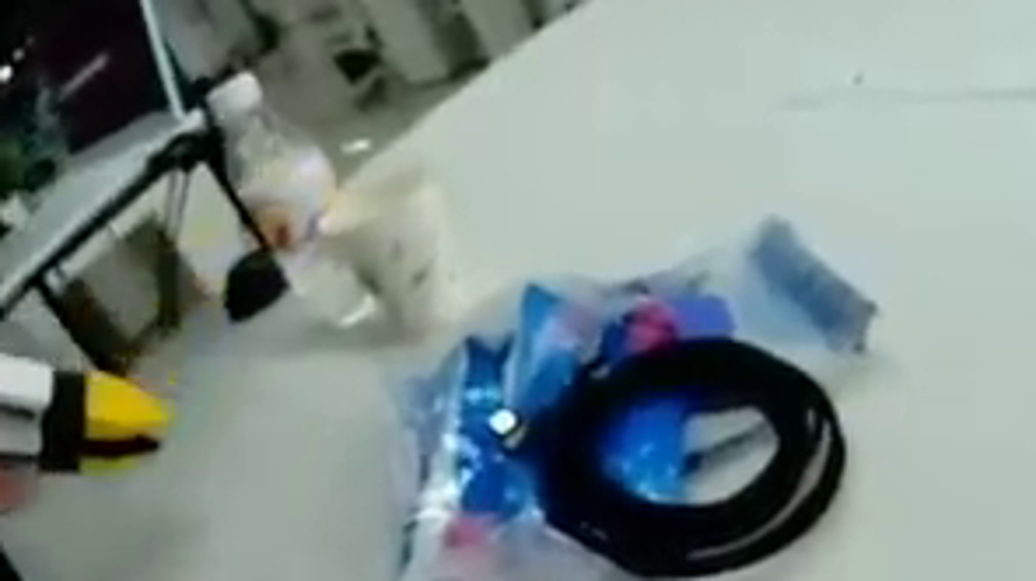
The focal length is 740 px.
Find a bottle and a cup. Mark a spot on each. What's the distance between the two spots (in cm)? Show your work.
Bottle: pixel (281, 169), depth ≈ 42.5 cm
Cup: pixel (383, 225), depth ≈ 39.3 cm
Gap in the image plane ≈ 7.9 cm
Depth gap = 42.5 − 39.3 = 3.2 cm
Total distance = √(gap in the image plane² + depth gap²) = √(7.9² + 3.2²) = 8.5 cm
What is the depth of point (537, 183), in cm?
54.4
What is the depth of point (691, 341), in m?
0.290
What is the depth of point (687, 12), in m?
0.791
